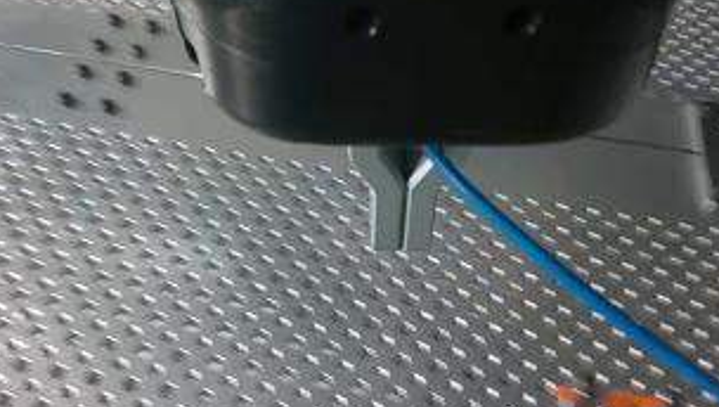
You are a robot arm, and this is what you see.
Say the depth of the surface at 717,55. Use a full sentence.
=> Looking through the camera, the surface at 717,55 is about 58.2 cm away.
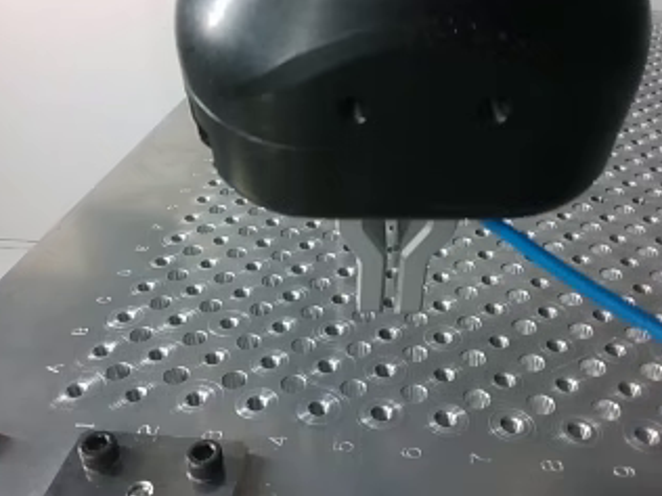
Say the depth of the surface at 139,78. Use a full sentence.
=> Looking through the camera, the surface at 139,78 is about 131.5 cm away.
